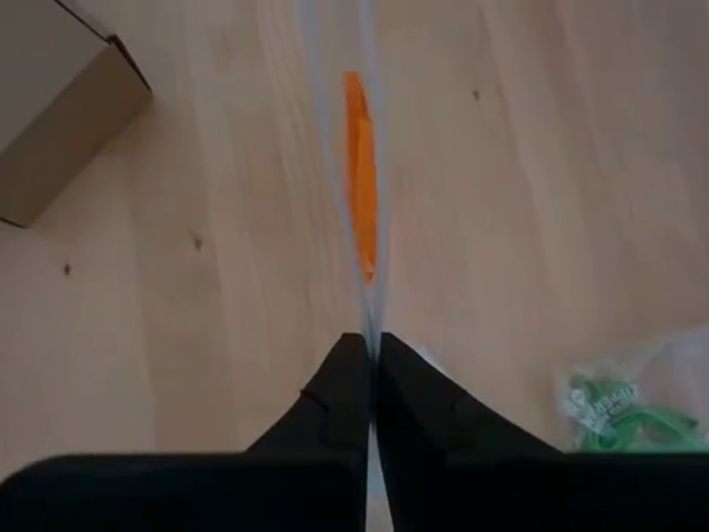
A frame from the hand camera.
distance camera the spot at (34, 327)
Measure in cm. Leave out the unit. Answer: 23.8
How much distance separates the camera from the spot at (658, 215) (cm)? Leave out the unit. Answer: 26.2
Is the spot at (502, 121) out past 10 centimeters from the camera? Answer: yes
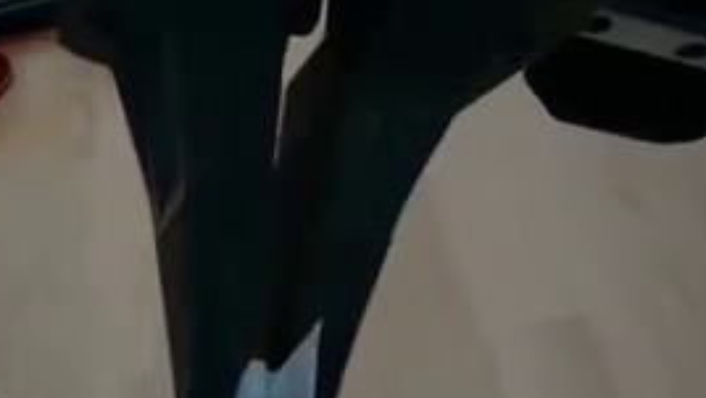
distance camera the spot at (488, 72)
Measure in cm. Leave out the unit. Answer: 12.5
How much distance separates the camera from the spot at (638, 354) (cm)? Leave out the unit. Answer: 35.1
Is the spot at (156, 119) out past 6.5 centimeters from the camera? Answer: yes
